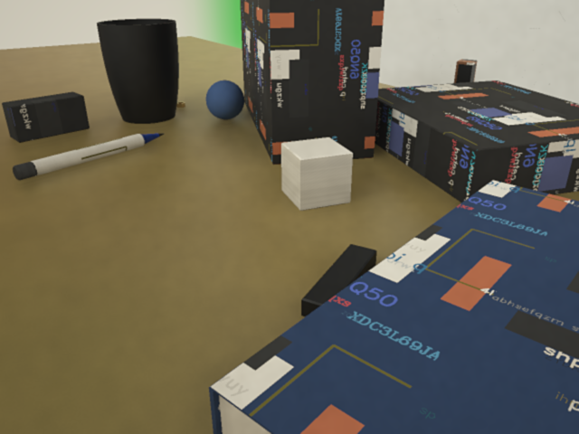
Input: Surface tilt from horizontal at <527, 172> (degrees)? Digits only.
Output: 90
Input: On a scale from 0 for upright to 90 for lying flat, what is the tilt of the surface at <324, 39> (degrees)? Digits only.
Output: 0
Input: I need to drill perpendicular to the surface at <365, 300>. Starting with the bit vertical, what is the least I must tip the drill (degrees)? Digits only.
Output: 0
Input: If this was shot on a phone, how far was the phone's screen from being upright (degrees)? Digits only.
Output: 26
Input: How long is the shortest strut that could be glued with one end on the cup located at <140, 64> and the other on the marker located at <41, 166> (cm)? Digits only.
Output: 6.2
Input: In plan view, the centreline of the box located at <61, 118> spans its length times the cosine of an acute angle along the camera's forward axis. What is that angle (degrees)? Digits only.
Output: 47
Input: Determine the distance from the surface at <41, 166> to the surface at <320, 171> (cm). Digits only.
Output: 23.4
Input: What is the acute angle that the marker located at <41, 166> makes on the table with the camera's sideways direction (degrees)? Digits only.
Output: 49
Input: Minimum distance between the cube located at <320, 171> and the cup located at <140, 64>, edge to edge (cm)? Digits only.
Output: 23.2
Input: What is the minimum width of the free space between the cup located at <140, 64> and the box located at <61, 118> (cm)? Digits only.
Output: 3.3
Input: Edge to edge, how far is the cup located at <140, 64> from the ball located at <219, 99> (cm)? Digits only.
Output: 3.4
